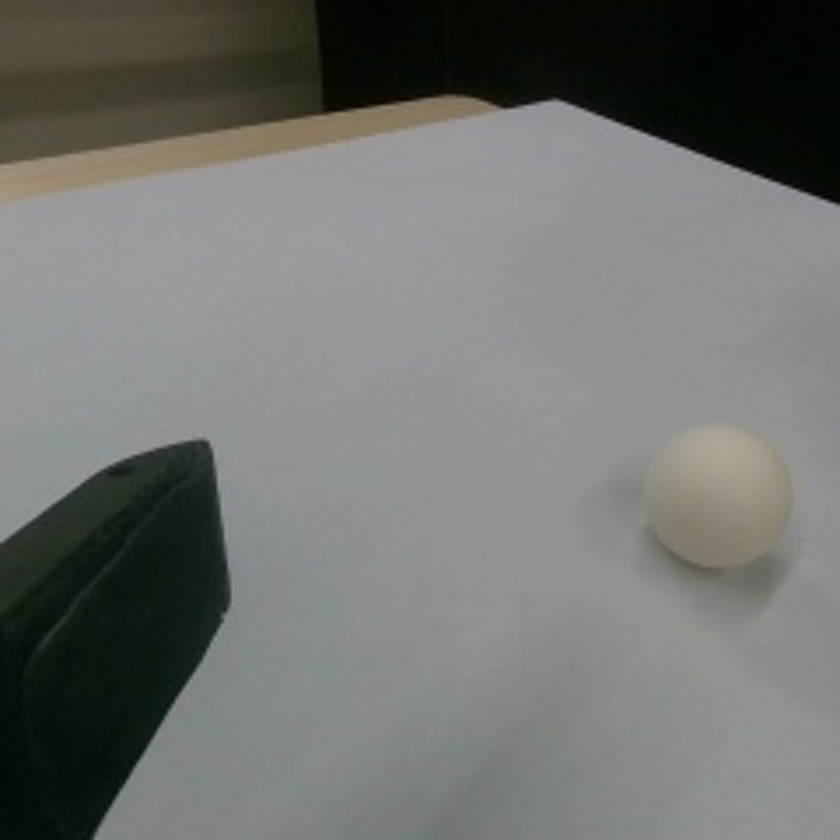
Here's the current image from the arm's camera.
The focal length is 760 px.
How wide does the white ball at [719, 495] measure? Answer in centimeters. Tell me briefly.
Side to side, the width of the white ball at [719, 495] is about 3.7 centimeters.
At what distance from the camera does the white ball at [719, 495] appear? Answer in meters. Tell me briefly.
In camera coordinates, the white ball at [719, 495] has a depth of 0.195 meters.
